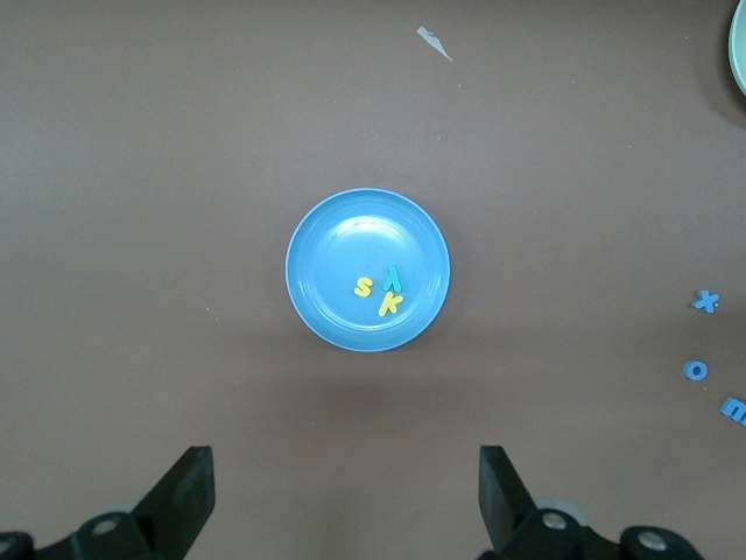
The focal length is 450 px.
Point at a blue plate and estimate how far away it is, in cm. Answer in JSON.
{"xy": [366, 263], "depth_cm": 55.9}
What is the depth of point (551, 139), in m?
0.54
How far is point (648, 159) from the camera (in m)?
0.54
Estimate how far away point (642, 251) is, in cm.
55.5
